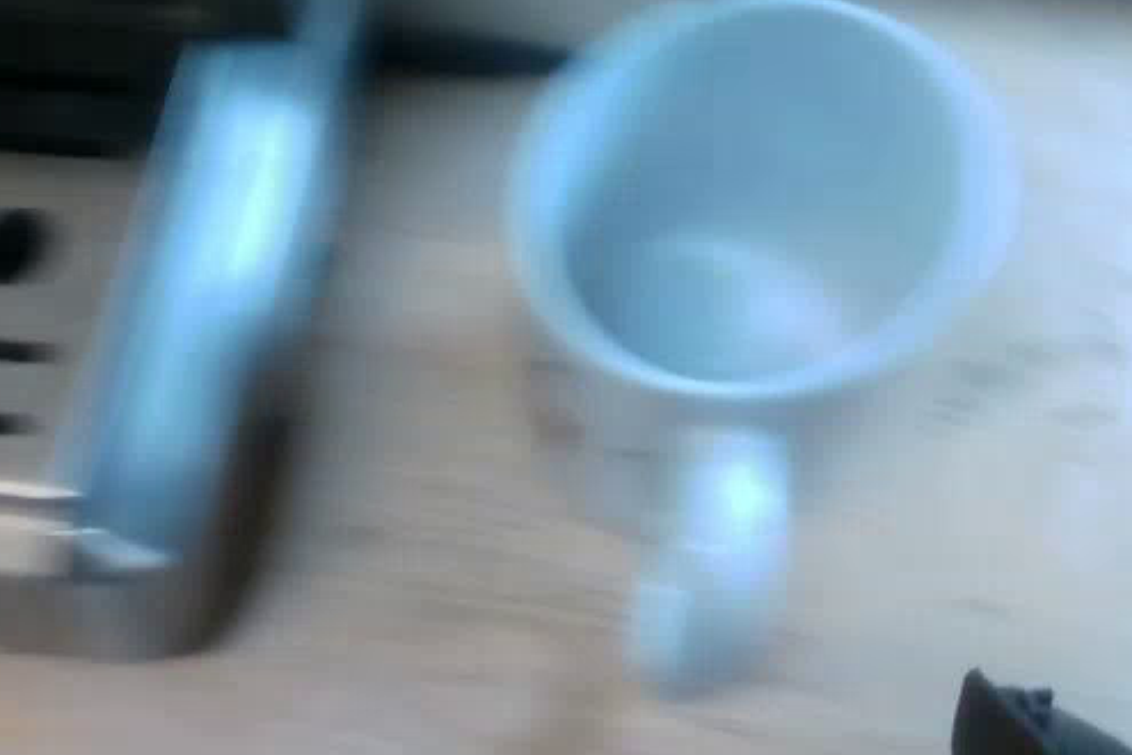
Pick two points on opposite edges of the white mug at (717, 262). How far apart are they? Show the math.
True span ≈ 12.1 cm
Opposite edges: (571, 493), (875, 14)
Span in the image = sqrt((875 - 571)^2 + (493 - 14)^2) = 567 px
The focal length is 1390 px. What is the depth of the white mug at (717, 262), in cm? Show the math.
Depth = focal length * true span / span in the image = 1390 * 12.1 / 567 = 29.7 cm
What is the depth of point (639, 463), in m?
0.262
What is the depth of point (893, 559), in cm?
31.5
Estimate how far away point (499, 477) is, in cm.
33.0
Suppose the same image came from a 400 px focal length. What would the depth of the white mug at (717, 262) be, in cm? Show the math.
Depth = focal length * true span / span in the image = 400 * 12.1 / 567 = 8.5 cm
